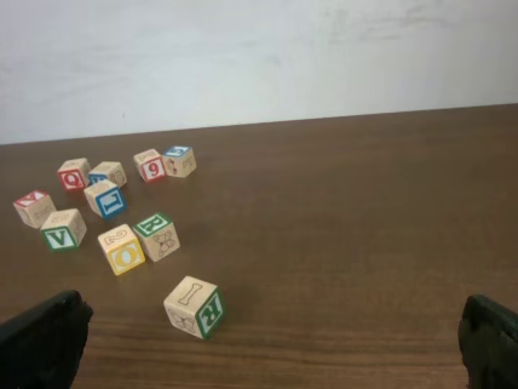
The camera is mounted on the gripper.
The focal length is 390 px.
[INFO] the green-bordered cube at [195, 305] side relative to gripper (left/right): left
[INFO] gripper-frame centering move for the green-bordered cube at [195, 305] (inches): 2 to the left; 5 down
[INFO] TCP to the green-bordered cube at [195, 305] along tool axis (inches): 6
